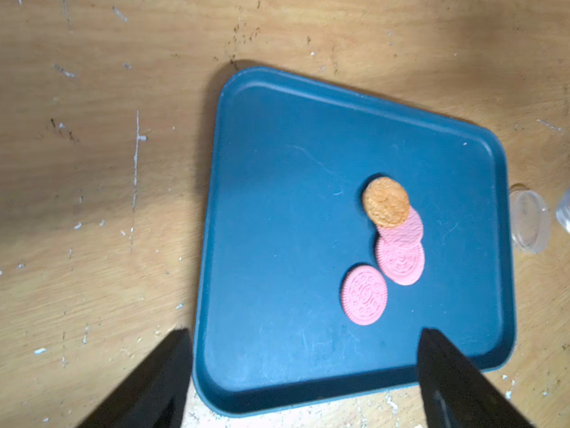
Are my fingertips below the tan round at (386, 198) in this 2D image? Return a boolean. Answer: True.
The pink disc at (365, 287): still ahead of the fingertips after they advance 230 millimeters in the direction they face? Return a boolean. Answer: False
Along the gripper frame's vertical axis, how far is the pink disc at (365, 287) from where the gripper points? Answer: Down 10.0 centimeters.
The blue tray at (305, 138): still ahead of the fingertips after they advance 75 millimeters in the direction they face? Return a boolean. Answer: True
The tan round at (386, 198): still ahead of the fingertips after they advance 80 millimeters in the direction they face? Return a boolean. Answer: True
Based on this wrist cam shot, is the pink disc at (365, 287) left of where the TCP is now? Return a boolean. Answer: False
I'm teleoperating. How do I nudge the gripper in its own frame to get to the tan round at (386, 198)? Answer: Right 7.5 centimeters / down 4.7 centimeters / forward 16.1 centimeters.
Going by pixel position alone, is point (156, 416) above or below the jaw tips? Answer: Below.
